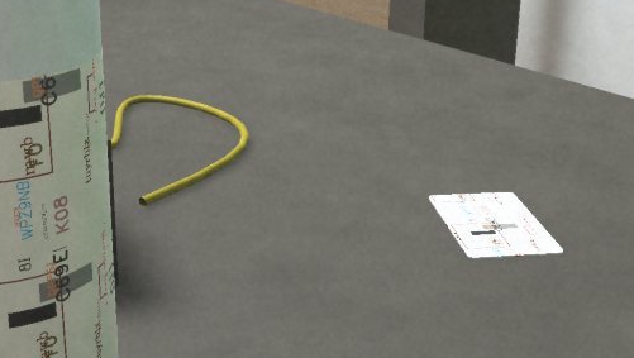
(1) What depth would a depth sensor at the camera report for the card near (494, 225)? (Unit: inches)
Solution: ~22.4 inches
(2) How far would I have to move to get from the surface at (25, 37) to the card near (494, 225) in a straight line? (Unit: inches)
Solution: ~13.4 inches
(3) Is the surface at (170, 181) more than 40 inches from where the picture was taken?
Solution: No
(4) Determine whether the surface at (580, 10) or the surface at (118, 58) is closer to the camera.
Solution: The surface at (118, 58)
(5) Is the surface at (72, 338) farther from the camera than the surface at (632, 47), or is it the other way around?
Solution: The surface at (632, 47)
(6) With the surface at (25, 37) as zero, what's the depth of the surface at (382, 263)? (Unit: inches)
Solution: ~9.2 inches
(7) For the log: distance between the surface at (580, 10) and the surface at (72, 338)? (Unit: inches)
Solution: ~83.4 inches
